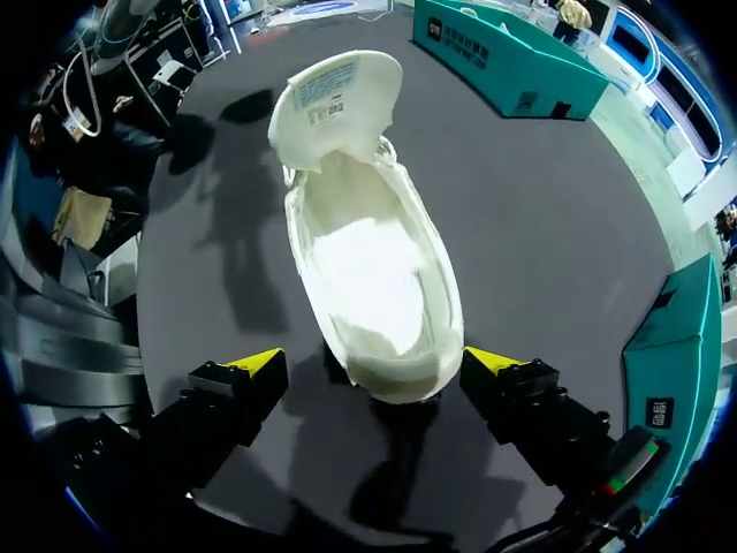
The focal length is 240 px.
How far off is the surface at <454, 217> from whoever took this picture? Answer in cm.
24
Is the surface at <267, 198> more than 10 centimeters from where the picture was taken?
Yes.
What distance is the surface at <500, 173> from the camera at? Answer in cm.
26
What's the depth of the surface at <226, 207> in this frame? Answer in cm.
26
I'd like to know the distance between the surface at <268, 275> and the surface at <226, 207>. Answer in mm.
117
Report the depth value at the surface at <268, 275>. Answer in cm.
23
